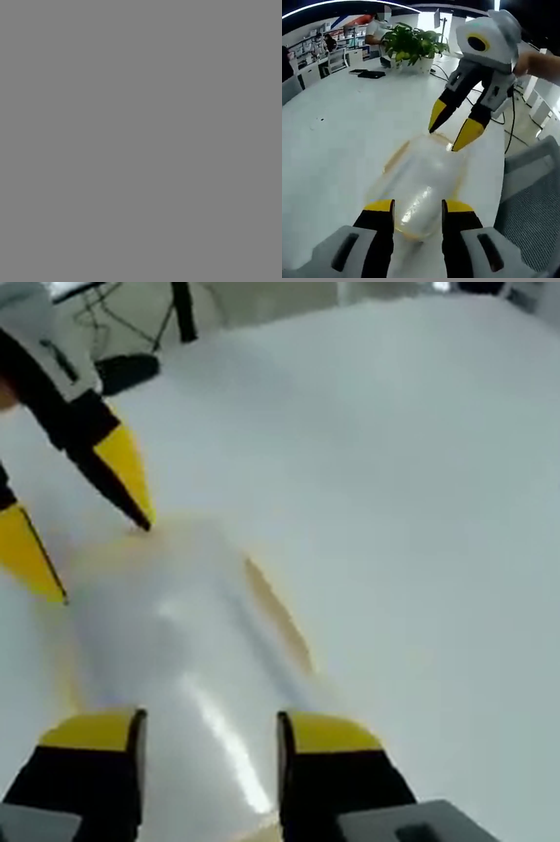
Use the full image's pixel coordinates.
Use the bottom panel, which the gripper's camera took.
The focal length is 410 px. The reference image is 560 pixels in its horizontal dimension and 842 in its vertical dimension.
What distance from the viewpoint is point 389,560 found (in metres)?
0.301

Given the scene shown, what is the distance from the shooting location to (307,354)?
508 mm

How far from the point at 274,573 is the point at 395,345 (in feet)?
1.465

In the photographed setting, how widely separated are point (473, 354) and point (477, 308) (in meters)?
0.319

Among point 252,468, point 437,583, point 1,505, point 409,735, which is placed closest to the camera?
point 1,505

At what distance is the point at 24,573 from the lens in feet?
0.446

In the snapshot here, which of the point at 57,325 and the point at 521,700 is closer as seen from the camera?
the point at 57,325

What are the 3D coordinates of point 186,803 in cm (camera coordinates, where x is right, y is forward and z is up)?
(-4.6, 19.8, -13.6)

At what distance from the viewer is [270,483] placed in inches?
13.77

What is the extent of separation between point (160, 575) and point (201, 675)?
84mm

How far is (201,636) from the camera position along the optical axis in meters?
0.263

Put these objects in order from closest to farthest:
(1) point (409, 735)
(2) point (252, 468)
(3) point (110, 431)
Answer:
(3) point (110, 431)
(1) point (409, 735)
(2) point (252, 468)

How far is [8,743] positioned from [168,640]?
131mm

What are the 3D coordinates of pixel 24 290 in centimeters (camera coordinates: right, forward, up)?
(-10.0, 11.8, 11.2)

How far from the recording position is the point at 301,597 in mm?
283

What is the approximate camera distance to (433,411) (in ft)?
1.399

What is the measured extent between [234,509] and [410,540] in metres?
0.143

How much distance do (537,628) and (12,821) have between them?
32.0 centimetres

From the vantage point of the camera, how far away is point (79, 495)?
1.126ft

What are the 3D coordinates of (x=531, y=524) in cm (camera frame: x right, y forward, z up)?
(23.1, 32.5, 2.8)

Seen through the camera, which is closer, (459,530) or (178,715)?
(178,715)

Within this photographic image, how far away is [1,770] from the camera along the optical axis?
0.636ft

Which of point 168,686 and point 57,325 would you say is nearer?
point 57,325
